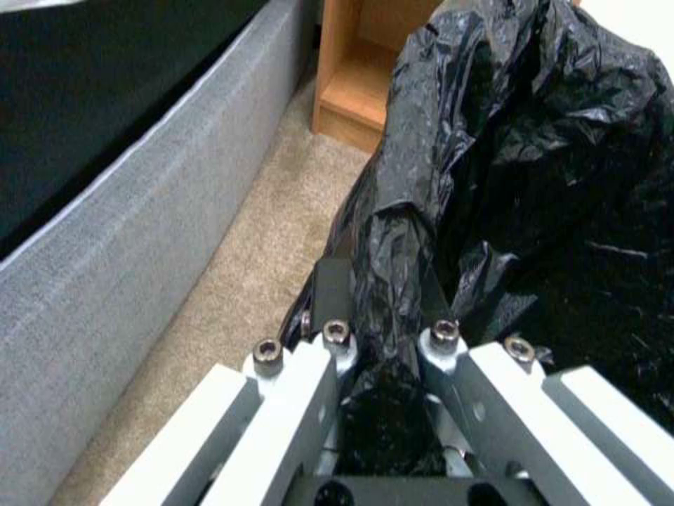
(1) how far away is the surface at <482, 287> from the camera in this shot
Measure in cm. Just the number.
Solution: 20
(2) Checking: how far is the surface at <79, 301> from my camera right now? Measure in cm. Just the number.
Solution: 29
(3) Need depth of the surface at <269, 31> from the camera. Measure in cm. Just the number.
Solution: 57
